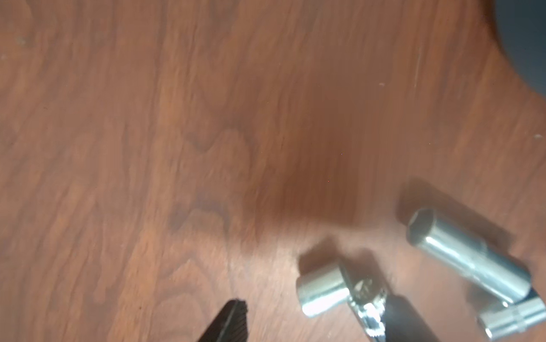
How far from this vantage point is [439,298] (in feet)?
0.410

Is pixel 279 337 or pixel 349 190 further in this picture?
pixel 279 337

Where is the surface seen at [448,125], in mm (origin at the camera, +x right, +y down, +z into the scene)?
(71, -17, 104)

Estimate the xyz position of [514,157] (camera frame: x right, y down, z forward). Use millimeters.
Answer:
(100, -5, 103)

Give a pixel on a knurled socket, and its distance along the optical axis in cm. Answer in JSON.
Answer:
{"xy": [367, 307], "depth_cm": 11.4}

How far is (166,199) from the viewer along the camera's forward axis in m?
0.130

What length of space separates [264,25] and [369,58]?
0.042 metres

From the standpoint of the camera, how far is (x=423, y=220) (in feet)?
0.347

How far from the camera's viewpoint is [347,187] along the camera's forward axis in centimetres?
11.7

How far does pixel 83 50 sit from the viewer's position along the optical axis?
0.385ft

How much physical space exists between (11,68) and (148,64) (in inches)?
2.05

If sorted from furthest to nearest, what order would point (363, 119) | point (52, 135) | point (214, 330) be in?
point (52, 135) → point (363, 119) → point (214, 330)

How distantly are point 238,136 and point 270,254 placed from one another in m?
0.050

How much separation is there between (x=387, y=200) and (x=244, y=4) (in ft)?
0.300

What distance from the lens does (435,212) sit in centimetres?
10.4

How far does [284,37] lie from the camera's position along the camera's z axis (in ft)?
0.343

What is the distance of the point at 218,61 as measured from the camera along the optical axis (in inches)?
4.36

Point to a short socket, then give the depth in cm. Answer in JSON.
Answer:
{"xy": [321, 291], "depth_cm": 11.5}
